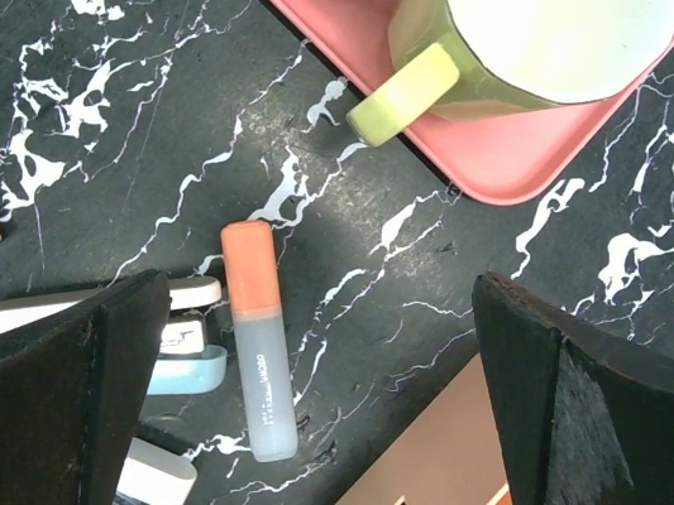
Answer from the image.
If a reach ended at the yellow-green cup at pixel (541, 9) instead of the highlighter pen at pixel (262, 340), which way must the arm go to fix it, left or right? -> left
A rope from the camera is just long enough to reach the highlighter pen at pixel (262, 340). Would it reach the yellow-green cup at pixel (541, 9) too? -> yes
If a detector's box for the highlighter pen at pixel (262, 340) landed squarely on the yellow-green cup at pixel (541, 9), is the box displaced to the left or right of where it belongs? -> right
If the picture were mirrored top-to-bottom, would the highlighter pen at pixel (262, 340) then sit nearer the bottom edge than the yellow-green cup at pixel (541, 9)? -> no
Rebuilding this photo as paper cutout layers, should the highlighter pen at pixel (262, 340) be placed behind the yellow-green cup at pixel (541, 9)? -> yes
